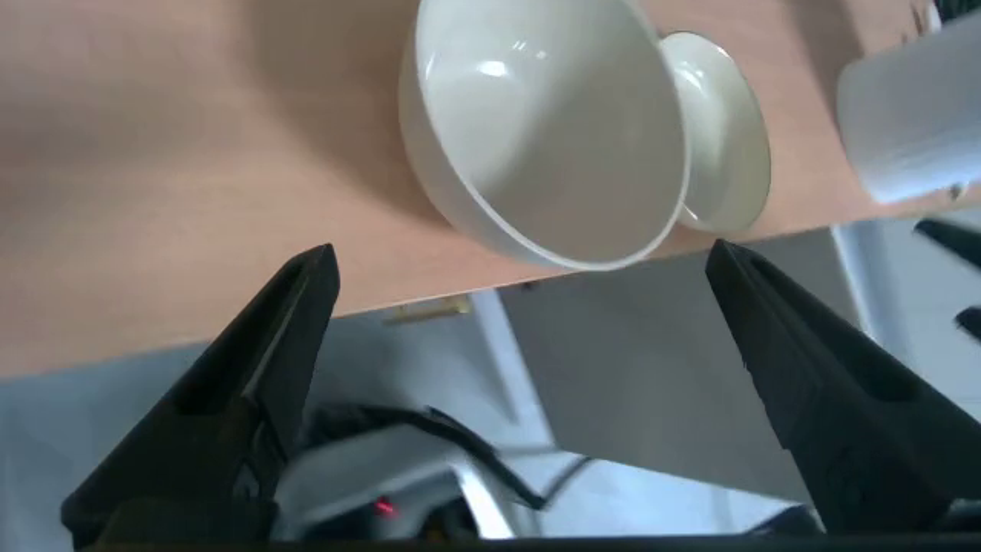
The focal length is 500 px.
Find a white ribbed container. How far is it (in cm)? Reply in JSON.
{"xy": [912, 115], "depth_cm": 45.1}
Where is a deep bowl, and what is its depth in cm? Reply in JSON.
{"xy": [544, 131], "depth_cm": 26.9}
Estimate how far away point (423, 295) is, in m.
0.220
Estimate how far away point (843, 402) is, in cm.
8.0
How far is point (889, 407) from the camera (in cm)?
7.7
